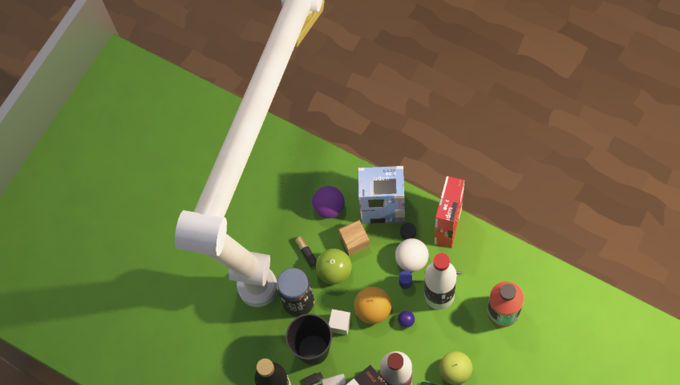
Is it more than 6 meters from the camera to the bottle at [505, 304]? no
From where this photo was taken, how far away is the cap at [407, 231]? No need to be exact. 2.6 meters
How far away from the viewer does the spot at [441, 205] sit? No need to be exact. 2.4 meters
What is the distance between the camera and the spot at [273, 87]? No need to be exact. 2.1 meters
depth of the ball at [411, 255]
No need to be exact. 2.5 meters
How far are the spot at [520, 332] and the ball at [411, 255] from each other? No need to be exact. 0.3 meters
For this image, determine the depth of the cylinder at [405, 280]. No need to be exact. 2.5 meters
Figure out whether the spot at [320, 18] or the spot at [269, 322] is nearer the camera. the spot at [269, 322]
